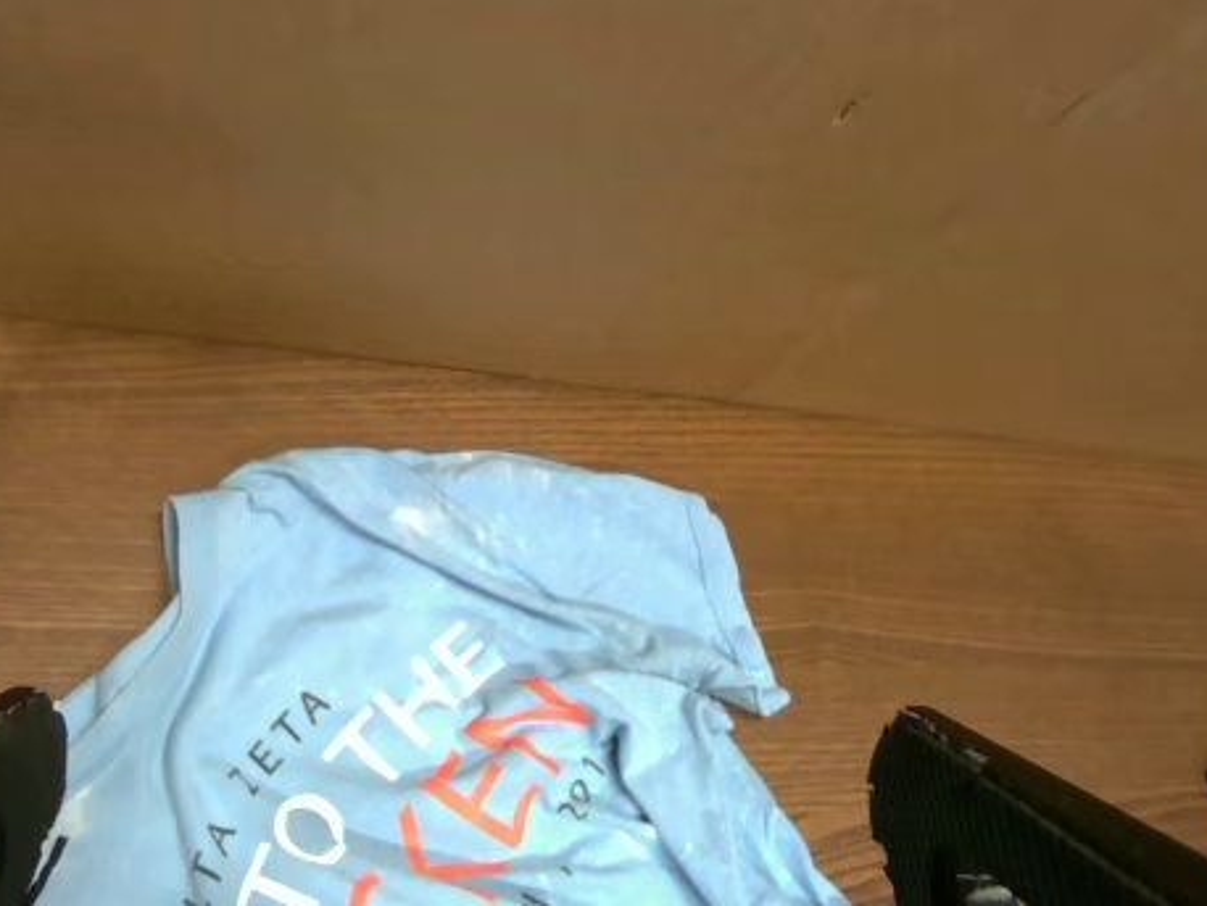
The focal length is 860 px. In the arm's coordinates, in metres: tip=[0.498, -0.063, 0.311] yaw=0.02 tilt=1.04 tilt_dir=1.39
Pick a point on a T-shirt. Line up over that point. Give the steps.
T-shirt: at (404, 720)
Spot straight below the gripper: (220, 896)
Error right in the image: about 0.074 m
Error up in the image: about 0.078 m
Image right, in the arm's axes = (cos(yaw), sin(yaw)) = (cos(0.02), sin(0.02)) = (1.000, 0.020)
Image up, in the arm's axes = (-sin(yaw), cos(yaw)) = (-0.020, 1.000)
Move = error right * image right + error up * image up = 0.074 * (1.000, 0.020) + 0.078 * (-0.020, 1.000) = (0.072, 0.079) m
Goal = tip + move = (0.498, -0.063) + (0.072, 0.079) = (0.570, 0.016) m
Distance to move = sqrt(0.072^2 + 0.079^2) = 0.107 m
Lined up already (within 0.02 m)? 0.107 >= 0.02, so no
